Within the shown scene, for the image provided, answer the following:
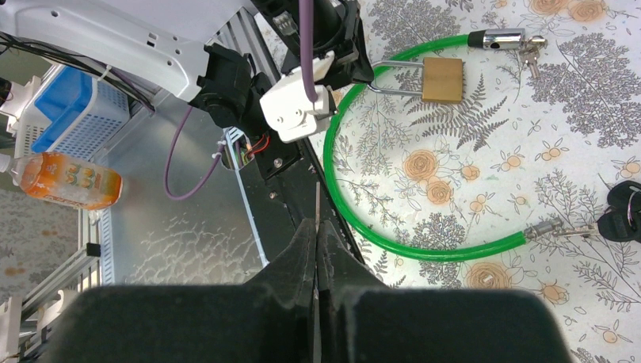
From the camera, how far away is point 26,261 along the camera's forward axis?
1746 mm

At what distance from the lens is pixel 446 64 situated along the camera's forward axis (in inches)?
15.94

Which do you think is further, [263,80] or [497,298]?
[263,80]

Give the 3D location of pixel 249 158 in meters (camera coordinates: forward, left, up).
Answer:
(0.557, 0.116, 0.038)

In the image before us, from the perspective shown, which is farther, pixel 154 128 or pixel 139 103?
pixel 139 103

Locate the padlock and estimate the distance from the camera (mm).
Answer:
[443,79], 403 mm

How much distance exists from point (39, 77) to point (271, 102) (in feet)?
4.31

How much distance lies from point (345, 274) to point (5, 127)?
9.716 feet

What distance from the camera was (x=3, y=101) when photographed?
1.07 metres

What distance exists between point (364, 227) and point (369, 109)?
0.17m

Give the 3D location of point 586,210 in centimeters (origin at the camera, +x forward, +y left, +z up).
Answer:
(31.3, -24.6, -2.7)

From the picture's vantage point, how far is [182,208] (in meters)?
0.60

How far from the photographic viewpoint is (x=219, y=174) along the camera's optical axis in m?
0.58

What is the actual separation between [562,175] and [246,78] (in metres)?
0.39

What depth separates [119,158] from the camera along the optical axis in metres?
0.78

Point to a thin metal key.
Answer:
(317, 206)

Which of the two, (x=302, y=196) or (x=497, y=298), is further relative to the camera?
(x=302, y=196)

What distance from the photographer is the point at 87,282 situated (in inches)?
27.22

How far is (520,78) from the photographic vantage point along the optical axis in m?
0.38
